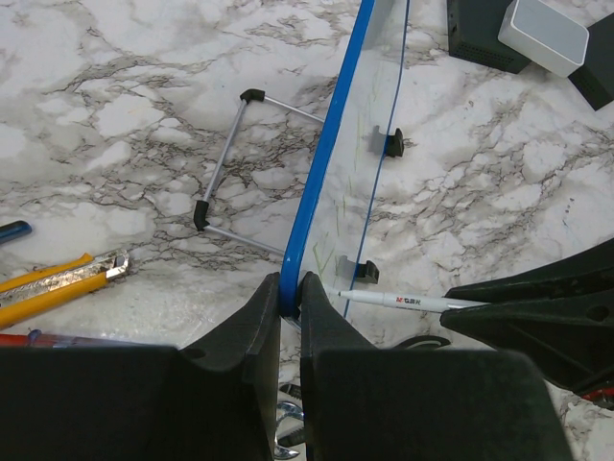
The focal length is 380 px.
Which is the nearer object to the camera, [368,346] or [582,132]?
[368,346]

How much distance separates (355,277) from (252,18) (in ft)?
0.986

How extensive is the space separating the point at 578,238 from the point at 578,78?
226 millimetres

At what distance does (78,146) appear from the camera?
326 millimetres

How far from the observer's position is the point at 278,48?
404 millimetres

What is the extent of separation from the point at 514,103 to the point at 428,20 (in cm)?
15.0

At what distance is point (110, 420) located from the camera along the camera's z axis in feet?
0.101

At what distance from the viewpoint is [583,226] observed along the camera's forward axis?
439 millimetres

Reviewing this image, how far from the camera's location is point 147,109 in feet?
1.149

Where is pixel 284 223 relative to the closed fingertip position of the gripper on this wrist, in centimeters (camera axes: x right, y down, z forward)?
(-1.7, -3.0, 20.3)

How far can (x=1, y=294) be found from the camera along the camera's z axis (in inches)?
10.81

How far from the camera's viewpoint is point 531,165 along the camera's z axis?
44.4 centimetres

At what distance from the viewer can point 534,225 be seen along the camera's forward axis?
42.1 centimetres

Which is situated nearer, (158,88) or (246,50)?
(158,88)

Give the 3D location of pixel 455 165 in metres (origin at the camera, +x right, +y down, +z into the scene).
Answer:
(0.161, -0.077, 0.417)

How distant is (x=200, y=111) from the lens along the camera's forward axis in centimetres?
36.3

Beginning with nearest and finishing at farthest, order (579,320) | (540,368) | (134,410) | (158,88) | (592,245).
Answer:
(134,410) → (579,320) → (540,368) → (158,88) → (592,245)

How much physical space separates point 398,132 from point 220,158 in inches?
7.11

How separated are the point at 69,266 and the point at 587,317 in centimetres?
34.3

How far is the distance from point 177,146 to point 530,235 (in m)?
0.383

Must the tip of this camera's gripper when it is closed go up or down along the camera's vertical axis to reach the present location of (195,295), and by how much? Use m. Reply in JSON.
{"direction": "down", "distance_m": 0.032}

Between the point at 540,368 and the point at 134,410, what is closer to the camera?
the point at 134,410

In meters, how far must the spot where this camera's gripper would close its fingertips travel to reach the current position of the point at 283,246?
0.198

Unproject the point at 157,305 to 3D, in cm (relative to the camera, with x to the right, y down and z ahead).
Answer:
(-12.5, 5.8, 30.7)

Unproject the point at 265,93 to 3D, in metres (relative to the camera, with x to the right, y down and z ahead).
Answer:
(-0.046, -0.145, 0.384)

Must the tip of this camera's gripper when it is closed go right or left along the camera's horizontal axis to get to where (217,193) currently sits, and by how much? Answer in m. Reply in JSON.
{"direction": "left", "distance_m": 0.078}

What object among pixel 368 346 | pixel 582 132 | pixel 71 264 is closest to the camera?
pixel 368 346
